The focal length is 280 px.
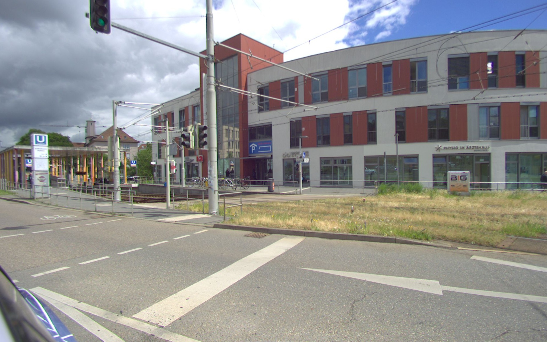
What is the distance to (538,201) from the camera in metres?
12.0

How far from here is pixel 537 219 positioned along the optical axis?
8159mm

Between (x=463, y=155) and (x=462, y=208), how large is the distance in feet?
49.7

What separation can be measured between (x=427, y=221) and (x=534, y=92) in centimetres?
2267

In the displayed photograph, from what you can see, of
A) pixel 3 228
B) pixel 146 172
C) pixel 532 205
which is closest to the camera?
pixel 3 228

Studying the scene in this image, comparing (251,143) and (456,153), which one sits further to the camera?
(251,143)

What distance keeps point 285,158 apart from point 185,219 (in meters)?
19.7

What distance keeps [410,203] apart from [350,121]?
13121mm

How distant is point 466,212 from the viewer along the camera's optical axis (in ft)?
34.0

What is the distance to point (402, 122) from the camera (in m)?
24.1

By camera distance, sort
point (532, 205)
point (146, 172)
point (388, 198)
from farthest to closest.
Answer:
point (146, 172), point (388, 198), point (532, 205)

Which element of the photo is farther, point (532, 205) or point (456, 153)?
point (456, 153)

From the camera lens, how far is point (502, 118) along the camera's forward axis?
22539mm

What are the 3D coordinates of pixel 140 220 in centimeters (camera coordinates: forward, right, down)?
(964, -437, 167)

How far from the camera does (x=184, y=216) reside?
1031 centimetres

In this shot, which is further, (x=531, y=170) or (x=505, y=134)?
(x=531, y=170)

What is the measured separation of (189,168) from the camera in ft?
134

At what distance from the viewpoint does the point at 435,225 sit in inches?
314

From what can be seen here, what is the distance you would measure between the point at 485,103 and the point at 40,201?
32228 mm

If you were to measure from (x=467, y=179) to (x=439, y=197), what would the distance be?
2.34 metres

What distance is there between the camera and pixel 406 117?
78.5 feet

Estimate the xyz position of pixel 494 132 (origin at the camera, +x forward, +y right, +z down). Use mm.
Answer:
(22753, 17996, -2953)

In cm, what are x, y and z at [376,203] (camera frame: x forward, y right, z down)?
(1316, 495, 152)
